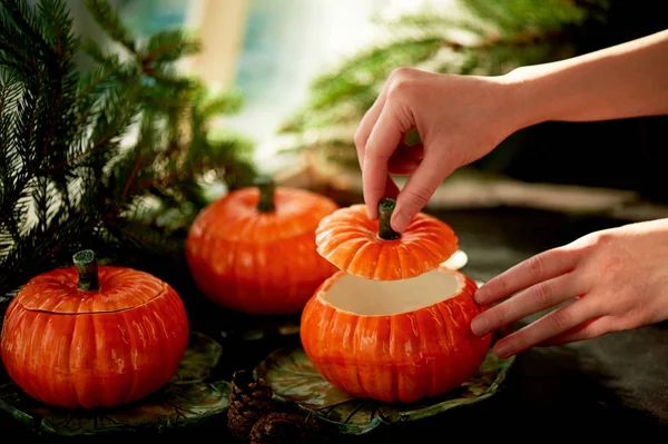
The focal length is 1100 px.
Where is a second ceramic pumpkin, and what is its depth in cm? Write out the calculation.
Pixel: (259, 248)
Edge pixels: (194, 277), (337, 207)
Size in pixels = √((337 - 194)² + (277 - 207)²) = 159 px
True size ≈ 14.4 cm
Depth = focal length · true size / size in pixels = 1100 · 14.4 / 159 = 99.6 cm
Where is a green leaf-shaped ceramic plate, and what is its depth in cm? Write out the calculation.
Pixel: (362, 411)
Edge pixels: (255, 375), (491, 395)
Size in pixels = √((491 - 255)² + (395 - 375)²) = 237 px
True size ≈ 17.9 cm
Depth = focal length · true size / size in pixels = 1100 · 17.9 / 237 = 83.1 cm
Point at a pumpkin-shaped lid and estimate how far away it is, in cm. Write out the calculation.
Pixel: (89, 288)
Edge pixels: (17, 294), (166, 284)
Size in pixels = √((166 - 17)² + (294 - 284)²) = 149 px
True size ≈ 11.2 cm
Depth = focal length · true size / size in pixels = 1100 · 11.2 / 149 = 82.7 cm
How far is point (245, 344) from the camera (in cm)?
93.5
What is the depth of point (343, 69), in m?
1.215
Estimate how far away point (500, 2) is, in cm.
117.3
